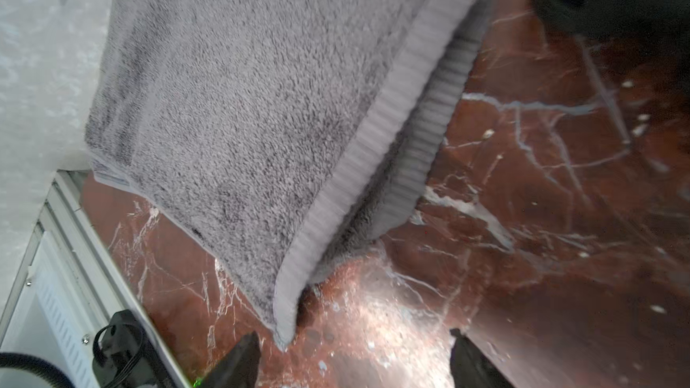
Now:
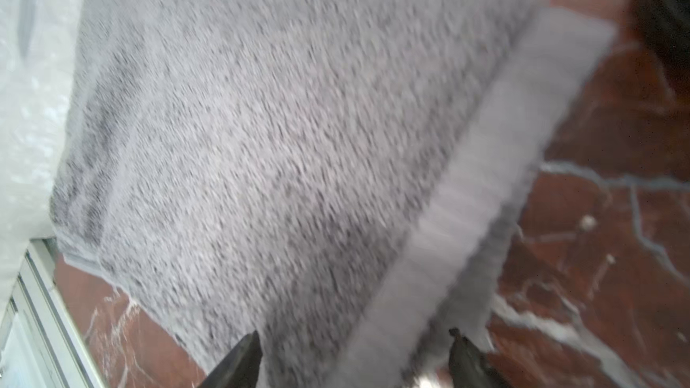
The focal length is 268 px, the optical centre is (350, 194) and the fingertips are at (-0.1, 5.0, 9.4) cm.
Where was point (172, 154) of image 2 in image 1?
[196, 84]
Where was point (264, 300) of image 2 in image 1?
[265, 175]
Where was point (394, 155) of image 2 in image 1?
[355, 69]
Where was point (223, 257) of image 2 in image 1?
[236, 151]
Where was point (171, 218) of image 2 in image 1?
[194, 132]
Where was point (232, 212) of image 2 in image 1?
[244, 118]
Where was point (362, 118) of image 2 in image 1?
[337, 45]
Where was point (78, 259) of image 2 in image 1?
[107, 177]
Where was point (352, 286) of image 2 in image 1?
[324, 156]
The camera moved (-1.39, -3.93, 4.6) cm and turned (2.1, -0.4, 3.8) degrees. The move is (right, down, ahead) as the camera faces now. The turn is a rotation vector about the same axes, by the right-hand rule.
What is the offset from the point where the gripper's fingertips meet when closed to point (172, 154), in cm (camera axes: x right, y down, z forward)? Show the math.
Match in image 1: (196, 84)
Lens distortion: small, but non-square pixels can throw off triangulation
Depth ≈ 14.8 cm
Right of the camera = (x - centre x) · depth / focal length = (172 - 350) · 14.8 / 268 = -9.8 cm
Down from the camera = (y - centre y) · depth / focal length = (154 - 194) · 14.8 / 268 = -2.2 cm
From the fingertips = (right, down, depth) - fingertips = (-9.8, -2.2, 14.8) - (-0.1, 5.0, 9.4) = (-9.7, -7.2, 5.4) cm
Between the fingers? no
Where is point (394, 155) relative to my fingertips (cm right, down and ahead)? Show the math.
Match in image 1: (355, 69)
Lens distortion: small, but non-square pixels can throw off triangulation
Depth ≈ 8.3 cm
Right of the camera = (x - centre x) · depth / focal length = (394 - 350) · 8.3 / 268 = 1.4 cm
Down from the camera = (y - centre y) · depth / focal length = (155 - 194) · 8.3 / 268 = -1.2 cm
From the fingertips = (right, down, depth) - fingertips = (1.4, -1.2, 8.3) - (-0.1, 5.0, 9.4) = (1.5, -6.2, -1.1) cm
Between the fingers? no
